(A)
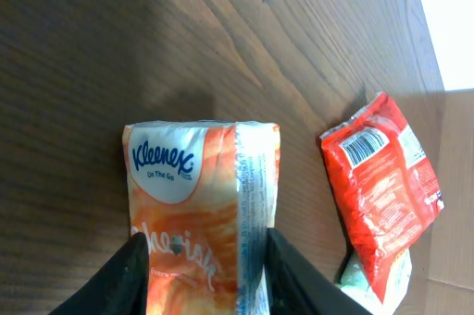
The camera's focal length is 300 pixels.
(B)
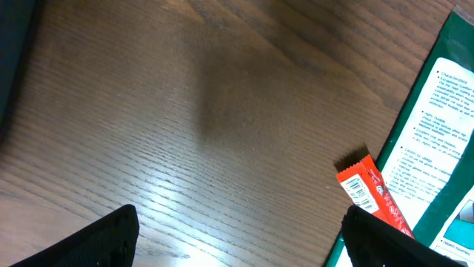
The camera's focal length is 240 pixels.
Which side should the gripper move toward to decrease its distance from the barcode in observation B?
right
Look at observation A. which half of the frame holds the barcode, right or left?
right
